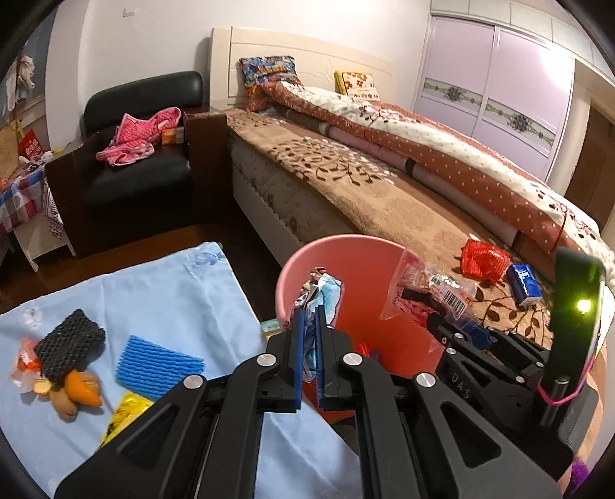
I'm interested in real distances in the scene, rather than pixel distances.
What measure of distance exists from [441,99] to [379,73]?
3.003 ft

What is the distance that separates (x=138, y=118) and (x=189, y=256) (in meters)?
1.310

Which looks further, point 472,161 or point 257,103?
point 257,103

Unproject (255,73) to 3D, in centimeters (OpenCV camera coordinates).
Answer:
(-33.4, -112.6, 114.7)

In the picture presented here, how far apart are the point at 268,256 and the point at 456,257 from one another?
79.8cm

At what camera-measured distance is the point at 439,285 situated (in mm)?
180

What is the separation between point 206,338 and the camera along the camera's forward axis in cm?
21.6

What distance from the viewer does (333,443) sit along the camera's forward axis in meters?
0.153

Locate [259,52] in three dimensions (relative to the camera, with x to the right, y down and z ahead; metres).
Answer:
(-0.326, -1.338, 1.124)

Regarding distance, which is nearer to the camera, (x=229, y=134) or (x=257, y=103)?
(x=229, y=134)

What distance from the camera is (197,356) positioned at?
20.1cm

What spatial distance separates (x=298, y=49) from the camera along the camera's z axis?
123.0 cm

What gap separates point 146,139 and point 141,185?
0.341m

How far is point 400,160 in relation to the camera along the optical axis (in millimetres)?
598

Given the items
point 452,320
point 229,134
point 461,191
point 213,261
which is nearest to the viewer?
point 452,320

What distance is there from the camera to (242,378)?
0.209 feet

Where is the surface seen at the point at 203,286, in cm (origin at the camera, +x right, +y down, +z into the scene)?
(-12.3, 3.9, 25.7)

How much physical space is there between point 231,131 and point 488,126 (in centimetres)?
246.1

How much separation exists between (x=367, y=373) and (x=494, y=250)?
1.241 feet

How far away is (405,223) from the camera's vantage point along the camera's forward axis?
41.3 cm

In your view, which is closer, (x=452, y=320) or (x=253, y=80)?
(x=452, y=320)

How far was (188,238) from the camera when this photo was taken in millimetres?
1043

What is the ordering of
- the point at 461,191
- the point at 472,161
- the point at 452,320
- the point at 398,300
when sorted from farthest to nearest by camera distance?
the point at 461,191 > the point at 472,161 > the point at 398,300 > the point at 452,320
